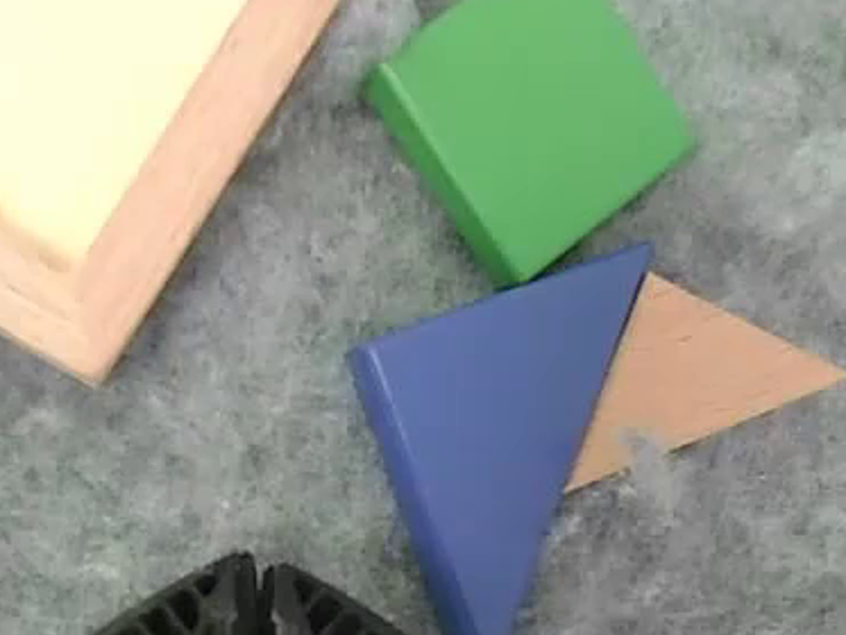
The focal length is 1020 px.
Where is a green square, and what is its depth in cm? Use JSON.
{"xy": [527, 98], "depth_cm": 14.3}
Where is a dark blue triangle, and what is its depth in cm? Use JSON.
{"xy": [491, 438], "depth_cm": 13.9}
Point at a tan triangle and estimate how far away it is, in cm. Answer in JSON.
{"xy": [708, 382], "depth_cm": 14.7}
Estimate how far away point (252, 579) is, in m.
0.128
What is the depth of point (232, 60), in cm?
13.8
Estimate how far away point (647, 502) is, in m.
0.152
